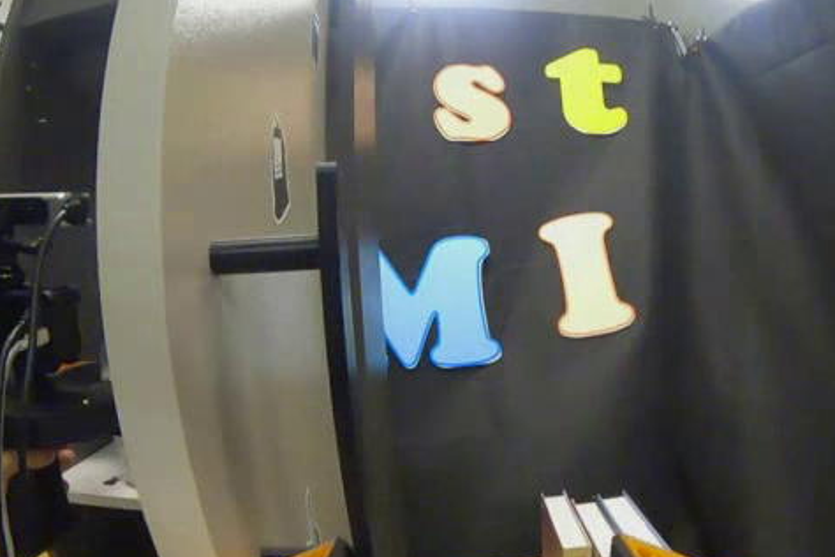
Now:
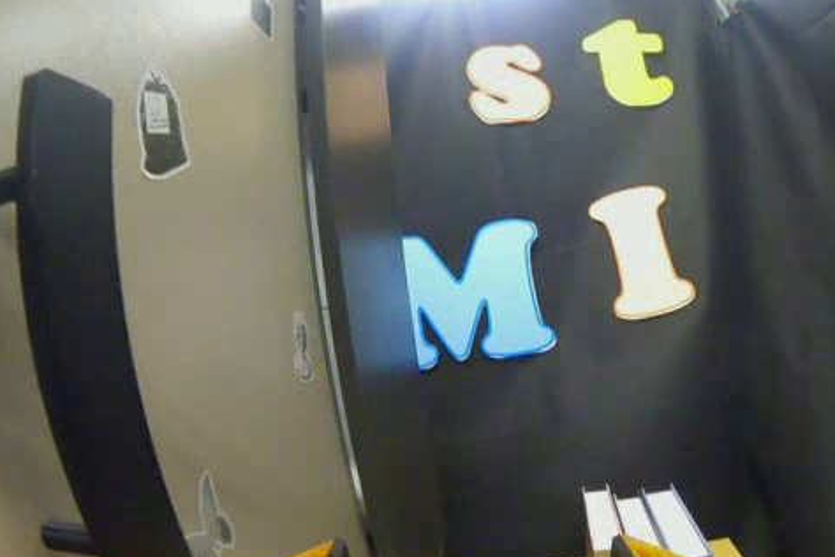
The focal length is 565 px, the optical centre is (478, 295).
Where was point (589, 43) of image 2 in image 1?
[551, 69]
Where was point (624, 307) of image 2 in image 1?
[568, 325]
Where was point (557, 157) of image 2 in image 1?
[513, 178]
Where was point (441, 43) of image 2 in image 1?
[411, 57]
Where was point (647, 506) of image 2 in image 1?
[604, 511]
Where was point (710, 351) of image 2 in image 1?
[645, 371]
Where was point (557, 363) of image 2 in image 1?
[502, 375]
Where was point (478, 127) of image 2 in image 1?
[440, 144]
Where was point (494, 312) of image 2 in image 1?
[443, 324]
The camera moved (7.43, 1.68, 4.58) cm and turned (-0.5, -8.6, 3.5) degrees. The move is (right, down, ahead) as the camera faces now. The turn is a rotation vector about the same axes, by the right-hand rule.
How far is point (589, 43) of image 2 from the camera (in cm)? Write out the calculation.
Same point in image 1: (551, 69)
Lens distortion: too large to triangulate
Estimated depth ≈ 134.0 cm
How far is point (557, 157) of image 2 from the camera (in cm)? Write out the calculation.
Same point in image 1: (513, 178)
Lens distortion: too large to triangulate
Estimated depth ≈ 118.0 cm
